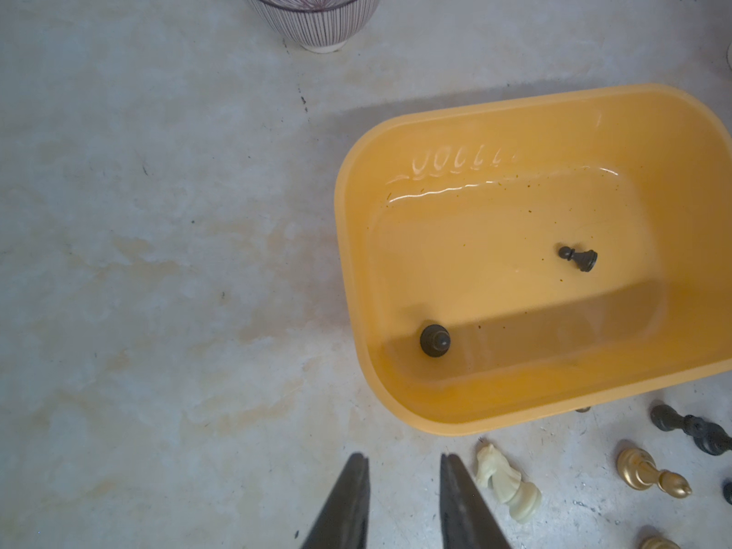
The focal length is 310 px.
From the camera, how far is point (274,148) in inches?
9.6 in

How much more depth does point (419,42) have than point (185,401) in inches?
2.0 in

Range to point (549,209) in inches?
8.9 in

